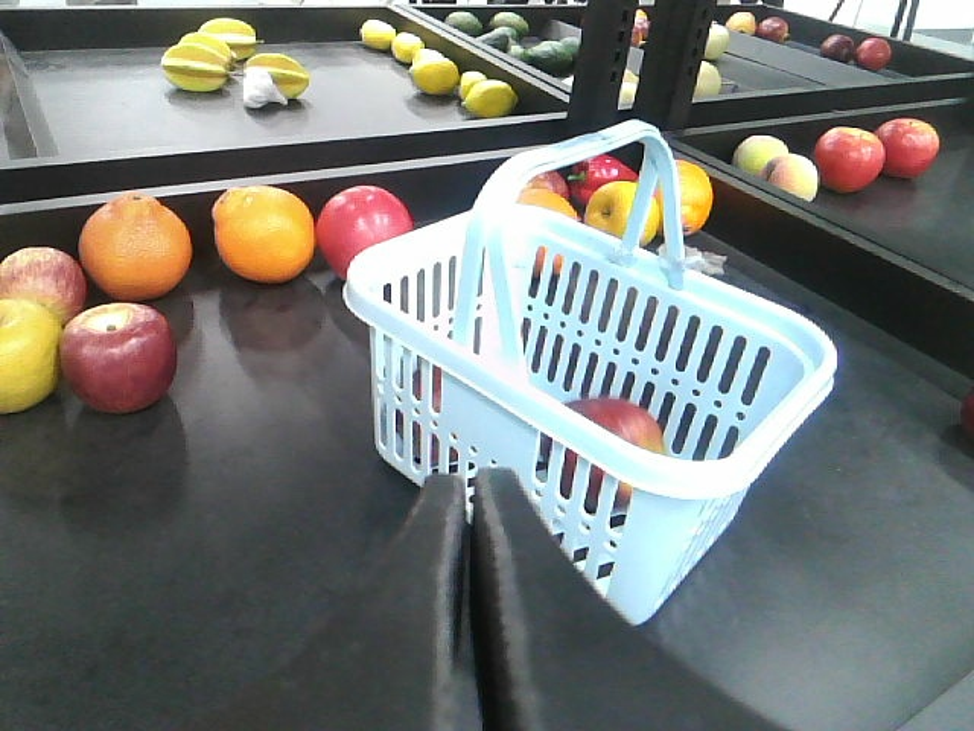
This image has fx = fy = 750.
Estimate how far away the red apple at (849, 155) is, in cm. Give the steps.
Actual span ≈ 9.2 cm
Edge pixels: (849, 127), (849, 191)
Span in the image = 191 - 127 = 64 px
Depth = focal length · actual span / span in the image = 750 · 9.2 / 64 = 107.8 cm
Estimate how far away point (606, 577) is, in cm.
43.6
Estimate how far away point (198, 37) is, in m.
1.232
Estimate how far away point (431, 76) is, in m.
1.291
